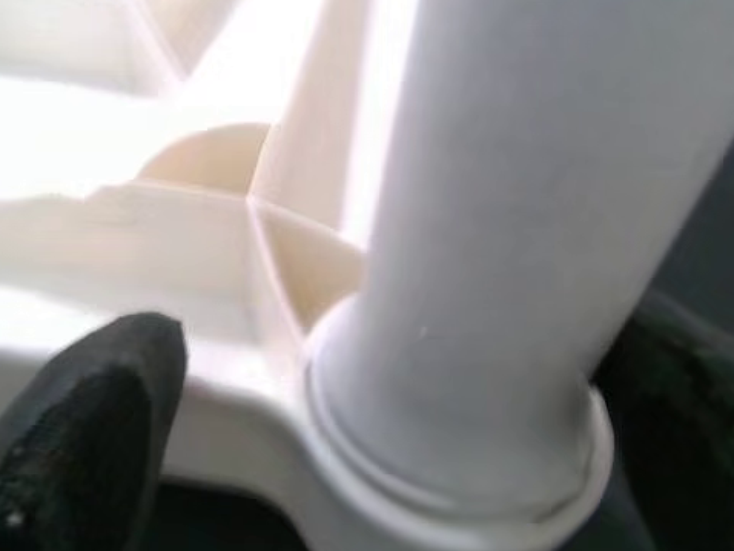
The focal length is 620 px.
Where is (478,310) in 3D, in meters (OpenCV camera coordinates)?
(0.012, 0.004, 0.070)

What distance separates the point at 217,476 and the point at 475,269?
65 millimetres

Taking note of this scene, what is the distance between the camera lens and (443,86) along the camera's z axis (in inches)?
2.36

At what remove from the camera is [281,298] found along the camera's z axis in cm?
11.0

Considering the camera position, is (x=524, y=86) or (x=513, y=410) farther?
(x=513, y=410)

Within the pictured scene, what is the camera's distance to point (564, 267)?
0.066m

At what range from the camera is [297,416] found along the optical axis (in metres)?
0.093

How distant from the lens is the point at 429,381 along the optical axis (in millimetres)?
79

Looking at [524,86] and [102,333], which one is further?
[102,333]

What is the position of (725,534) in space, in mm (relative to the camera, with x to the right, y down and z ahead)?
(38, 27, 70)

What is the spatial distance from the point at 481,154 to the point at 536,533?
2.23 inches

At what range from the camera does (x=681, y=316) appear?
8.0cm

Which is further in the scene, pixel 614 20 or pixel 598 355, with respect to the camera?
pixel 598 355

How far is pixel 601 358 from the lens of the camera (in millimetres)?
83

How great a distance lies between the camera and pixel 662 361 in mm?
76

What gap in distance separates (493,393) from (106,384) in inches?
1.82

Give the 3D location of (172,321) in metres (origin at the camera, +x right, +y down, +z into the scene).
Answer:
(-0.028, 0.007, 0.089)

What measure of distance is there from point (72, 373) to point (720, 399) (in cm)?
7.1

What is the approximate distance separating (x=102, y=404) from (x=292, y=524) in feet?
0.177

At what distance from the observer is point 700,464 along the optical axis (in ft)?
0.240
